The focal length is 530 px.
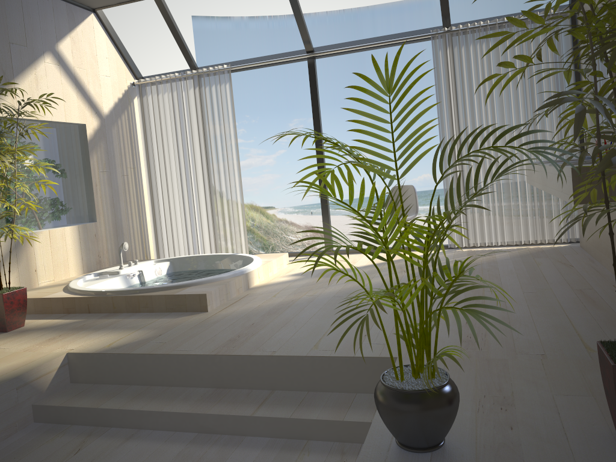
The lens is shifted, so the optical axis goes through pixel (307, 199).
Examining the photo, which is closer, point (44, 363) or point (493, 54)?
point (44, 363)

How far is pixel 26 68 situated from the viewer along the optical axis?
180 inches

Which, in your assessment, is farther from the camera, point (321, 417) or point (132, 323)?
point (132, 323)

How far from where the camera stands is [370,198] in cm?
150

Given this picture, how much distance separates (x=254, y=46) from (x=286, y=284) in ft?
40.3

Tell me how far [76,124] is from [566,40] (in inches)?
181

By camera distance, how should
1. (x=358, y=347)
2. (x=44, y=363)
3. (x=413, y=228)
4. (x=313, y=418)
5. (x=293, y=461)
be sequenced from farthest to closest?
(x=44, y=363) > (x=358, y=347) > (x=313, y=418) > (x=293, y=461) > (x=413, y=228)

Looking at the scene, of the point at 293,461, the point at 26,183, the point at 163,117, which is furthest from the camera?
the point at 163,117

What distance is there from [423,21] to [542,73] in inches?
434

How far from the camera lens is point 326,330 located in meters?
2.91

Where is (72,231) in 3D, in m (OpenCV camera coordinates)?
(-2.19, 0.31, 4.95)

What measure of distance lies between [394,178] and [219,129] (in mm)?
4451

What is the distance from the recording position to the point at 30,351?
120 inches

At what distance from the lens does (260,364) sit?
8.54 feet

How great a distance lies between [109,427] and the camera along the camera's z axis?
2566 millimetres

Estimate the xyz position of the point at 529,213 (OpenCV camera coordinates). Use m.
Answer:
(2.04, 0.14, 4.92)

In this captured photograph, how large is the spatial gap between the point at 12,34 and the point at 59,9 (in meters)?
0.69

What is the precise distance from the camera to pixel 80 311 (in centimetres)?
390

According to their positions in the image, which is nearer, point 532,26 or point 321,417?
point 321,417

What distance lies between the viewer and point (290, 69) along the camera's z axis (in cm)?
1552

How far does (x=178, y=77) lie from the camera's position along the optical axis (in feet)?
19.1

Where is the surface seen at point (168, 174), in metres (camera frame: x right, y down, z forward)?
(-1.57, -0.27, 5.98)

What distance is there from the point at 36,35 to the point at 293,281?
3142 millimetres
